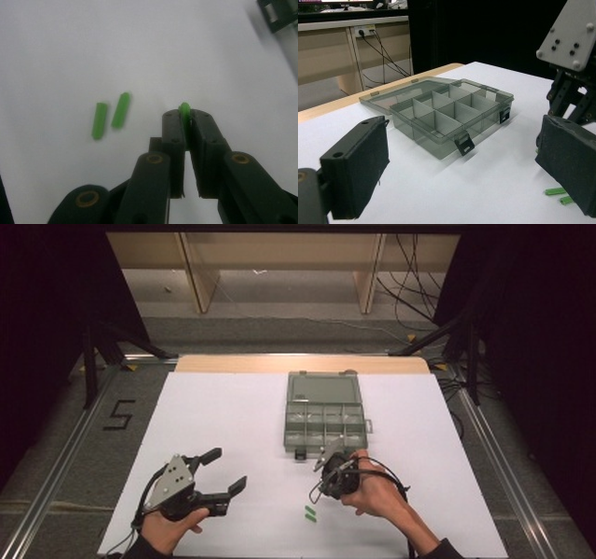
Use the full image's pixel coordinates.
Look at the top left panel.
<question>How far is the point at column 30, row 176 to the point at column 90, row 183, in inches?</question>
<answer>Just about 1.7 inches.</answer>
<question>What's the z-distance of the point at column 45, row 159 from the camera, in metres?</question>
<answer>Its depth is about 0.149 metres.</answer>
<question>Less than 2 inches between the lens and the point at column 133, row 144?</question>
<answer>No</answer>
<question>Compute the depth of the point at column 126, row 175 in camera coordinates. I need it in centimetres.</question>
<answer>Estimated at 14.1 centimetres.</answer>
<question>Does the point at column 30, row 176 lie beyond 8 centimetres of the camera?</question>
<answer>Yes</answer>
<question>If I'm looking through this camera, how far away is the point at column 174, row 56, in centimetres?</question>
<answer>That's 14.5 centimetres.</answer>
